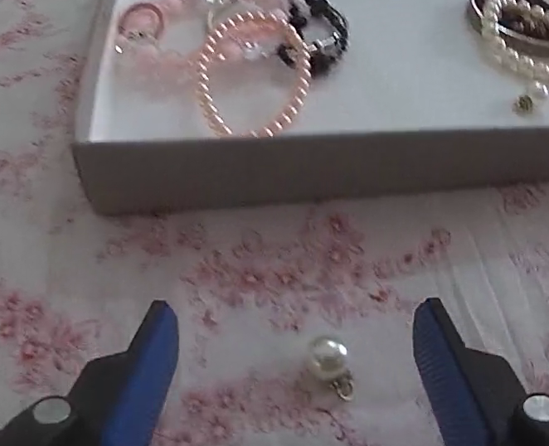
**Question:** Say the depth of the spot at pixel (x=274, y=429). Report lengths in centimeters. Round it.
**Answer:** 13 centimeters

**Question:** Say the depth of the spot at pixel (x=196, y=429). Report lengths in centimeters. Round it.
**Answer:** 13 centimeters

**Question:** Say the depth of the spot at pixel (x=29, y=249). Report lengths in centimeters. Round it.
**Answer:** 16 centimeters

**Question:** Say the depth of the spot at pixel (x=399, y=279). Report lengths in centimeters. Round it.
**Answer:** 16 centimeters

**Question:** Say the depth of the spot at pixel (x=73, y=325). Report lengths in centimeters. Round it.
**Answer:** 15 centimeters

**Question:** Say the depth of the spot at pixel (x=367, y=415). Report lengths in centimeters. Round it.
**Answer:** 14 centimeters

